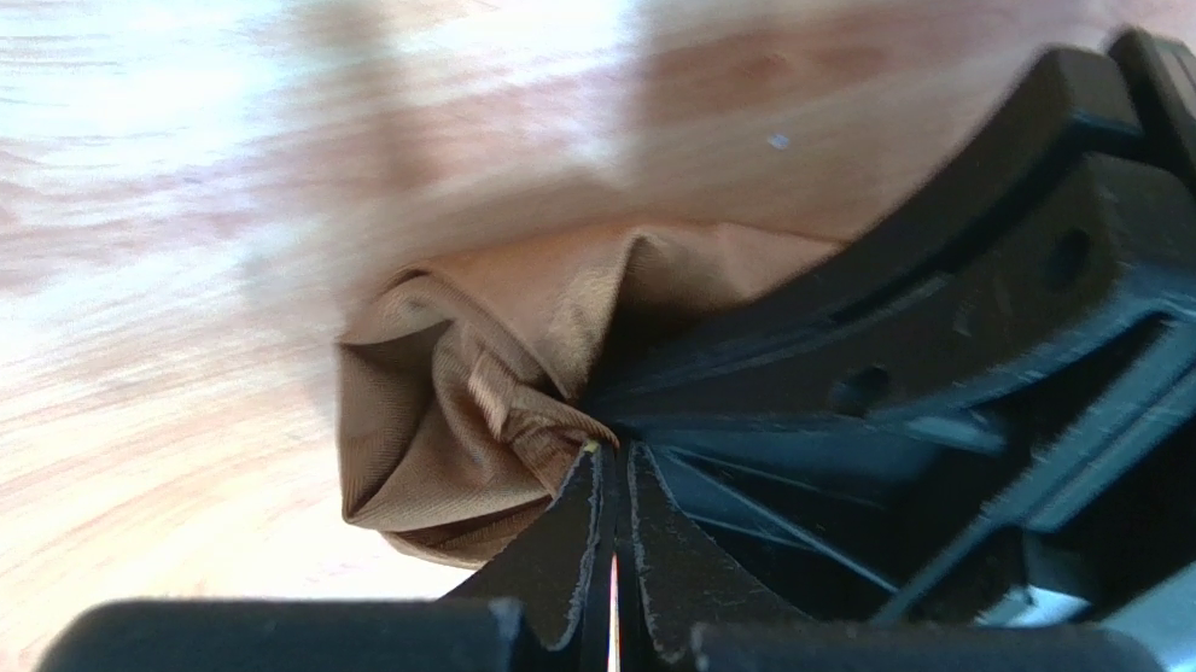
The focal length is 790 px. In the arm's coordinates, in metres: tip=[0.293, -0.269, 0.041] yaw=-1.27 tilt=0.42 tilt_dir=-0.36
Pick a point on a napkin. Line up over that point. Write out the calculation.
Napkin: pixel (455, 404)
Spot straight below the gripper: (579, 369)
Offset right in the picture ≈ -0.029 m
Offset up in the picture ≈ 0.006 m (measured in the arm's xy plane; from this camera angle, the point appears below the landing spot)
Picture right, in the arm's axes = (cos(yaw), sin(yaw)) = (cos(-1.27), sin(-1.27)) = (0.296, -0.955)
Picture up, in the arm's axes = (-sin(yaw), cos(yaw)) = (0.955, 0.296)
Move = offset right * picture right + offset up * picture up = -0.029 * (0.296, -0.955) + 0.006 * (0.955, 0.296) = (-0.003, 0.029) m
Goal = tip + move = (0.293, -0.269) + (-0.003, 0.029) = (0.290, -0.240) m
Length of the move = sqrt((-0.003)^2 + 0.029^2) = 0.029 m
Lined up before the move (within 0.02 m)? 0.029 >= 0.02, so no
